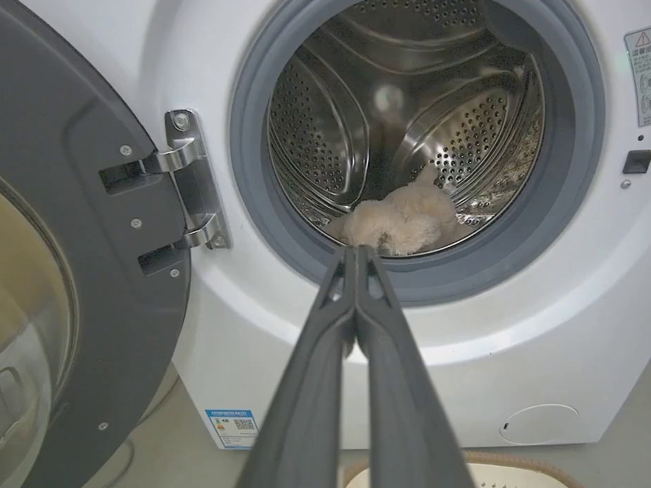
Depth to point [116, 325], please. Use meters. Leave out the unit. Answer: 0.302
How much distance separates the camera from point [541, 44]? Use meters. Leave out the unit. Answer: 0.266
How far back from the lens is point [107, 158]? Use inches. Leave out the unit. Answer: 10.2
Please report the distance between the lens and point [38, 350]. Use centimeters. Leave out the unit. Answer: 20.6
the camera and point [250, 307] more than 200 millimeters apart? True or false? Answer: true
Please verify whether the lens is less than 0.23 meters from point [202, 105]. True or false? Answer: false
